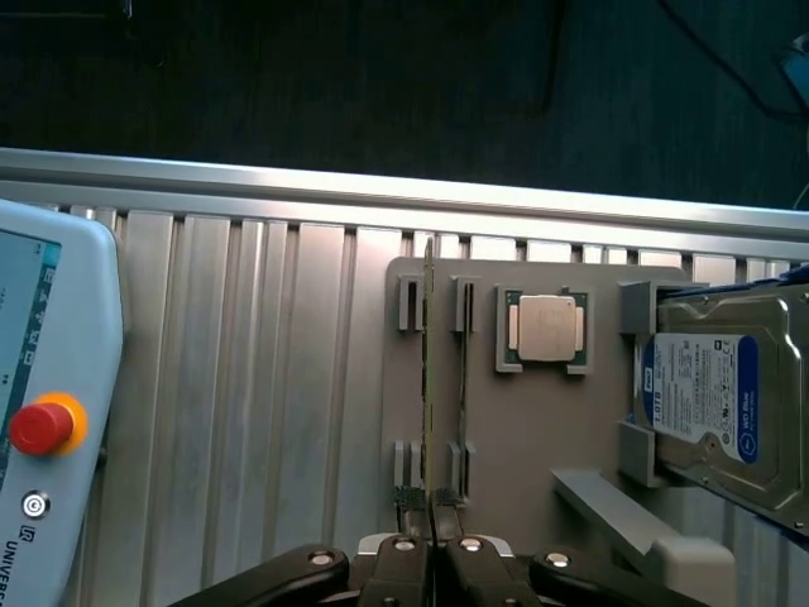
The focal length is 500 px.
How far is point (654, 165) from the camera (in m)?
1.235
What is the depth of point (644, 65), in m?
1.258
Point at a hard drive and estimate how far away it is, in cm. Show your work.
Location: (721, 391)
Edges: (721, 288), (721, 495)
Size in the image = 495 − 288 = 207 px
Physical size ≈ 10.2 cm
Distance = focal length × physical size ÷ size in the image = 500 × 10.2 ÷ 207 = 24.6 cm
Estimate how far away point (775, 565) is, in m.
0.346
